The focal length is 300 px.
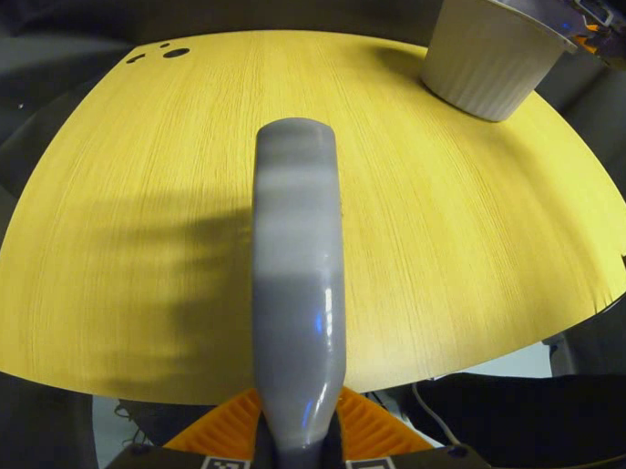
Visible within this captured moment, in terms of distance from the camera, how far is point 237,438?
0.08 metres

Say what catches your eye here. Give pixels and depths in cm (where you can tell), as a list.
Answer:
- yellow desktop (447, 222): 26.2 cm
- grey broom (298, 259): 10.1 cm
- bin (488, 58)

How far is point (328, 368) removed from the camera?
0.09 m

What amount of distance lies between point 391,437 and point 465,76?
445 mm

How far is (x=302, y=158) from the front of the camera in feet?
0.38

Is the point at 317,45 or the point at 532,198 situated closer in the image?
the point at 532,198

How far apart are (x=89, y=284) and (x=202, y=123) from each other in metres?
0.22

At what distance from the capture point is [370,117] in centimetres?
32.2

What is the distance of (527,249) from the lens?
0.26 m

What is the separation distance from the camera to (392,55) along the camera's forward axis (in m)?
0.44

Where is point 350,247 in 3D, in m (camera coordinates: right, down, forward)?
(0.030, 0.012, 0.235)

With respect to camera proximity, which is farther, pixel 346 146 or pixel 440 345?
pixel 346 146

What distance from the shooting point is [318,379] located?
0.09 m

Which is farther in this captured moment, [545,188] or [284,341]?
[545,188]

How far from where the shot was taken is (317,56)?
0.39 m

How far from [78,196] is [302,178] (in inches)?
10.25

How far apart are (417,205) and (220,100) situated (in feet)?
0.86

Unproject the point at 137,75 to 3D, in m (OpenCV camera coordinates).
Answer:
(-0.274, -0.299, 0.337)
